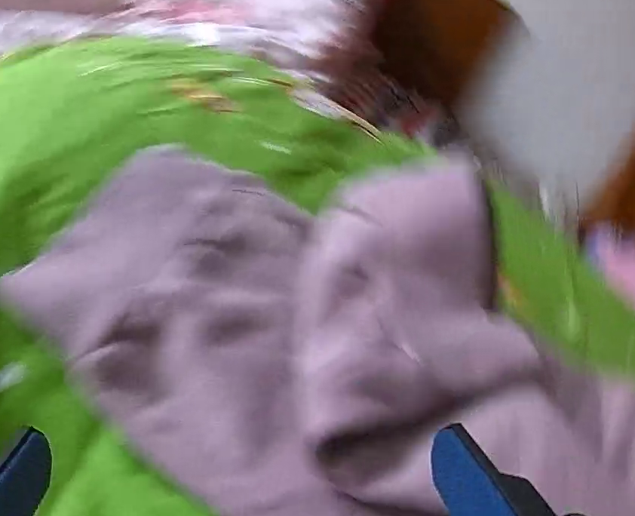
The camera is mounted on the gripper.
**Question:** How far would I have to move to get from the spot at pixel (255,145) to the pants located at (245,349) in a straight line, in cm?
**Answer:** 16.4cm

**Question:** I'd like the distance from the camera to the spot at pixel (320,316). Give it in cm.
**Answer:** 20.4cm

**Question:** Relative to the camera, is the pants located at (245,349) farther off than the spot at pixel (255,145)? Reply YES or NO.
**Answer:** NO

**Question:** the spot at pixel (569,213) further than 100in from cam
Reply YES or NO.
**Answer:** NO

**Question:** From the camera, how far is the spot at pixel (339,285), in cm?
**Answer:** 21.4cm

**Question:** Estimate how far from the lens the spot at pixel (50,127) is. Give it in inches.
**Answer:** 9.6in

